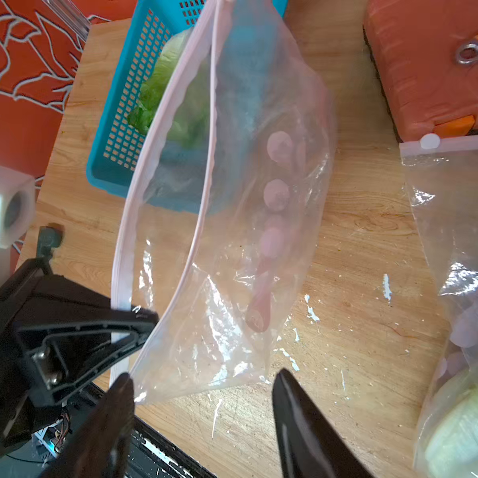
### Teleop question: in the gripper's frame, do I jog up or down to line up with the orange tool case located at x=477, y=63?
Up

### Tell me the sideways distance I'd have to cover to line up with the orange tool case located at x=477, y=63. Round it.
Right 28 cm

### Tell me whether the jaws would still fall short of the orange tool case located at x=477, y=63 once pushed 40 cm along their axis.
No

